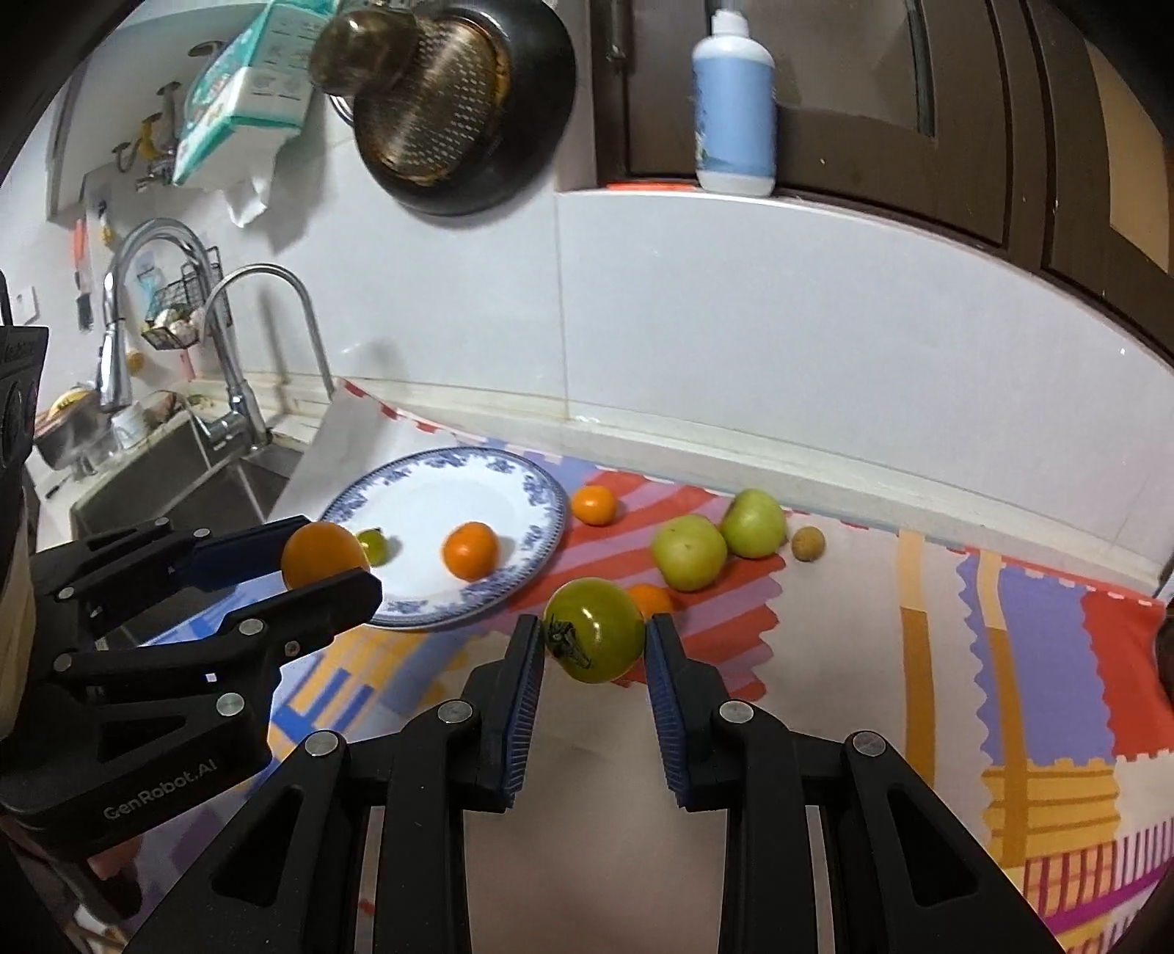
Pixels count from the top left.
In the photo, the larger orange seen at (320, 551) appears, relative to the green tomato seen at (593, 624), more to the left.
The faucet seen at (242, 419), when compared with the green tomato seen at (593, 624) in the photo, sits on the left.
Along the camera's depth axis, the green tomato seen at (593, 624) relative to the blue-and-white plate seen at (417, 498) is closer.
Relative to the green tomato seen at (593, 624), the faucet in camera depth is farther.
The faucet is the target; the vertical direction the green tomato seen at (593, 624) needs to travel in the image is up.
